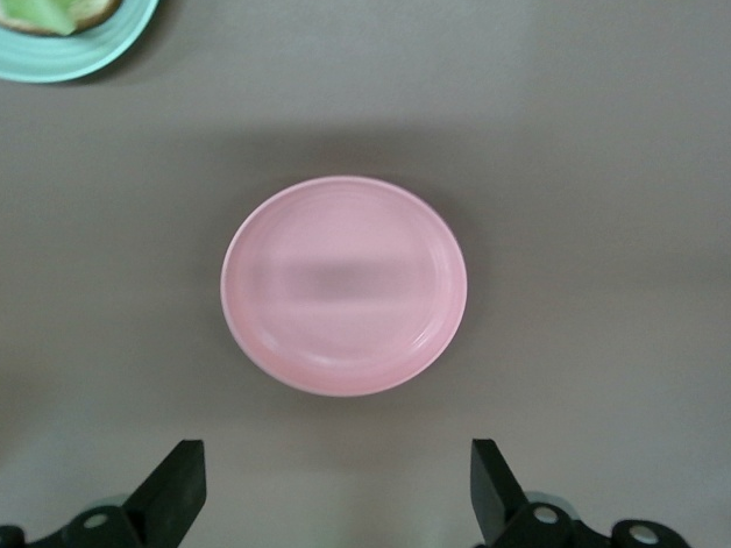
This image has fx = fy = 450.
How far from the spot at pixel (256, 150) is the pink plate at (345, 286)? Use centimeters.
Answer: 13.2 centimetres
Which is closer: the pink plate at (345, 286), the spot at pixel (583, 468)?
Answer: the pink plate at (345, 286)
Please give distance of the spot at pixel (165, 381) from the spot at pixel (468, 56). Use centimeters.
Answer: 38.1 centimetres
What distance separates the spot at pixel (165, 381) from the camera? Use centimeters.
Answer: 42.5 centimetres
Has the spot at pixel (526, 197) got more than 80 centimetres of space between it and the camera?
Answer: nope
